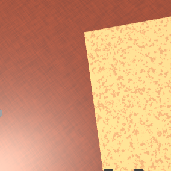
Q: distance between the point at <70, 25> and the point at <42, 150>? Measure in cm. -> 12.4 centimeters
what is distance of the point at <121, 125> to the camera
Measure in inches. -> 5.6 inches
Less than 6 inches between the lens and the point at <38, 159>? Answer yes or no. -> no
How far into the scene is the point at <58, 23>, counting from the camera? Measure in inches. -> 9.1 inches
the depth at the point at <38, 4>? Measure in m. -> 0.242 meters
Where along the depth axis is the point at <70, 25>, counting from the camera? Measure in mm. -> 228 millimeters
